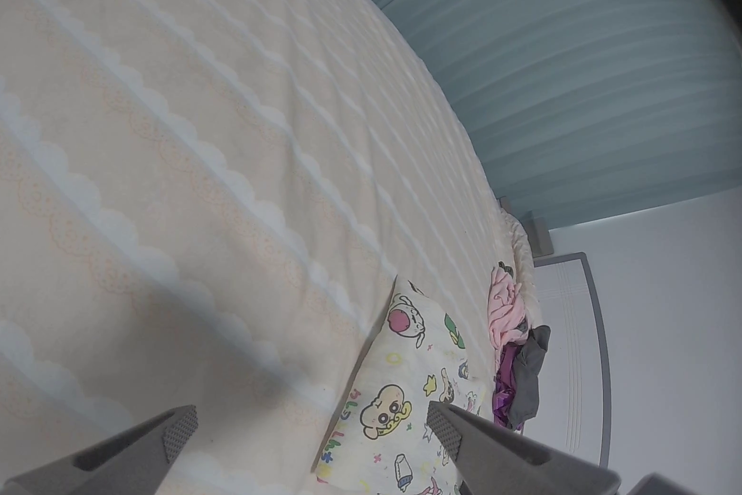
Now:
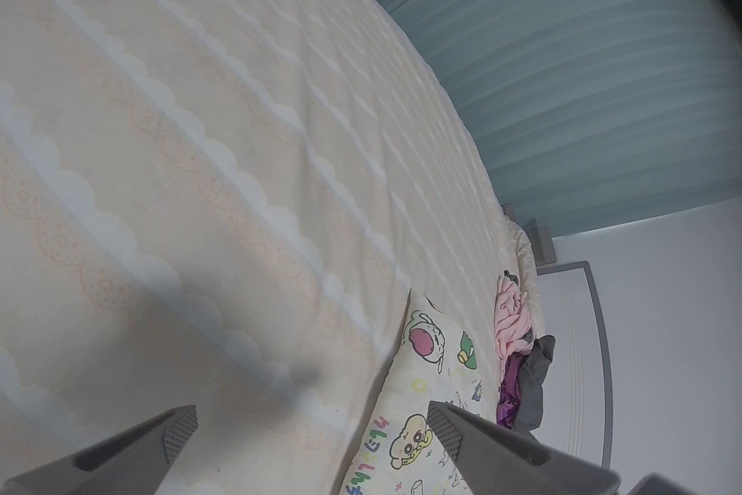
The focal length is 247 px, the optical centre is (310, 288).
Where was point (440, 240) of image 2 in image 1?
[429, 231]
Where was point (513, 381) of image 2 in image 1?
[509, 370]
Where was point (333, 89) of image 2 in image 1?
[320, 89]
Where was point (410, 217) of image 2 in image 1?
[397, 209]
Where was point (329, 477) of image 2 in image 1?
[315, 450]
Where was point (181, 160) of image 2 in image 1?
[176, 162]
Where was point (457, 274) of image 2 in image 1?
[447, 264]
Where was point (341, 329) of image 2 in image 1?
[327, 313]
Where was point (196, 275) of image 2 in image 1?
[191, 263]
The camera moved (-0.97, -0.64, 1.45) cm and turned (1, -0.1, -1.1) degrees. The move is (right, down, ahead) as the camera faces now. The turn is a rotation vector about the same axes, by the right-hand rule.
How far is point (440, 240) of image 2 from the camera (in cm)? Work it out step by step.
Match in image 1: (429, 231)
Lens distortion: too large to triangulate
Estimated depth ≈ 33.5 cm
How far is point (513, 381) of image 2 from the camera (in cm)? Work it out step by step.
Match in image 1: (509, 370)
Lens distortion: too large to triangulate
Estimated depth ≈ 50.9 cm
